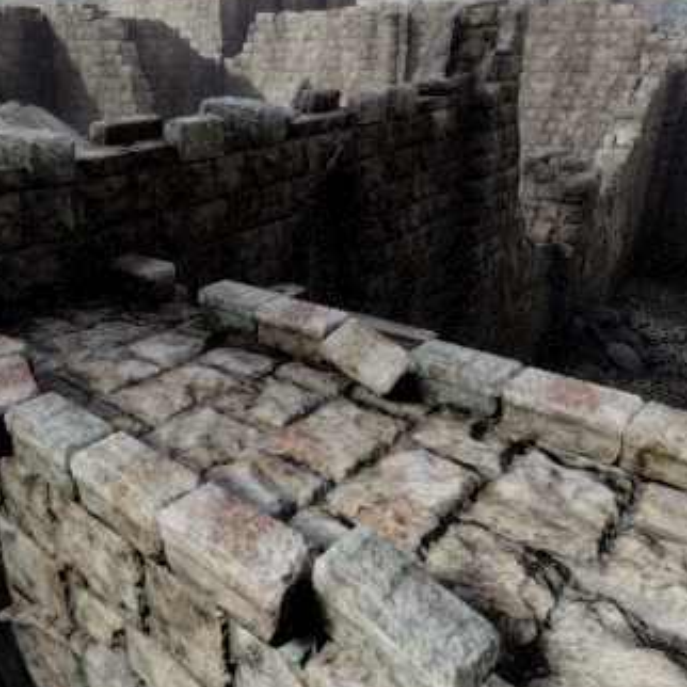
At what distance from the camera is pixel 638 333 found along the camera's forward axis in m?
19.0

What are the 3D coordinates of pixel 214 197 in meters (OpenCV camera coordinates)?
(-1.24, -1.39, 6.27)

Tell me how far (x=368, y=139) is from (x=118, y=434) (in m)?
6.29

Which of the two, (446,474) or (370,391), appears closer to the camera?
(446,474)

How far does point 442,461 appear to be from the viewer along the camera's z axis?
3312 millimetres

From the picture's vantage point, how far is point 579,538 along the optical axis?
286 cm

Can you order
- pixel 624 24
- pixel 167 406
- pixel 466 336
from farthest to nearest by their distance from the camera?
pixel 624 24 > pixel 466 336 > pixel 167 406

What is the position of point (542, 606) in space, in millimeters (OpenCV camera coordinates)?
(669, 902, 2513)

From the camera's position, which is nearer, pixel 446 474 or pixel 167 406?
pixel 446 474

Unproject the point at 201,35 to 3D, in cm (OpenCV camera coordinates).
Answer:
(-702, -1516, 3216)

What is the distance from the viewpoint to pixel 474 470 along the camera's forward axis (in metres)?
3.26

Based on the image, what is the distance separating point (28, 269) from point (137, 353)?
49.4 inches

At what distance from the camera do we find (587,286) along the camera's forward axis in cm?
1985

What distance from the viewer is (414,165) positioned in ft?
31.6

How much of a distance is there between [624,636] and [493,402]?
4.47 ft

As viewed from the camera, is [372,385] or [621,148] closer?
[372,385]

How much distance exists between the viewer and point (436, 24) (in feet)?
85.6

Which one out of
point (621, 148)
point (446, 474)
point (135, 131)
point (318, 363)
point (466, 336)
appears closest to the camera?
point (446, 474)

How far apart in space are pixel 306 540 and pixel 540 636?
82 centimetres

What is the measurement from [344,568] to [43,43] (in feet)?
89.7

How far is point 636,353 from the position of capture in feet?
57.1

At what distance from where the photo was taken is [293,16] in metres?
29.0

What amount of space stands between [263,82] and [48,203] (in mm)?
28641
